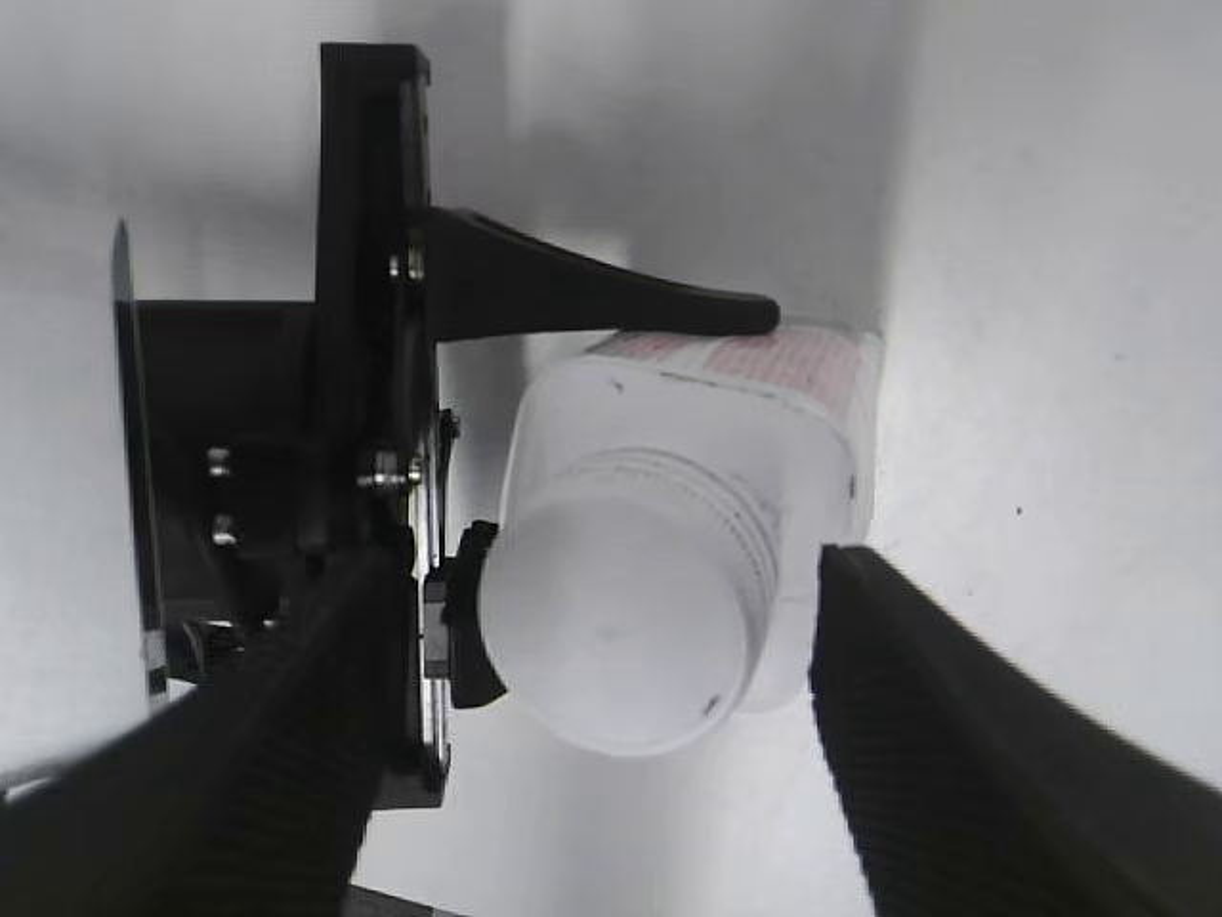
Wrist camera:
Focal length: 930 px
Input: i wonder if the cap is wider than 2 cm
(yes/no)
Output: Yes.
